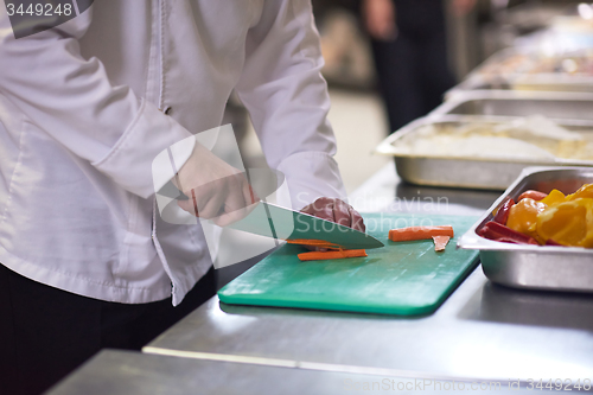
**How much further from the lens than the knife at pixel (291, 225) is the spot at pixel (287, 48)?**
0.28 m

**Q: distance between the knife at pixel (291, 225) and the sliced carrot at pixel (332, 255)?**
0.07 m

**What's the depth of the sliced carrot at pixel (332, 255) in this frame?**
1.34 m

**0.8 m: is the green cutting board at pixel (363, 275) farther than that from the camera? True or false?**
true

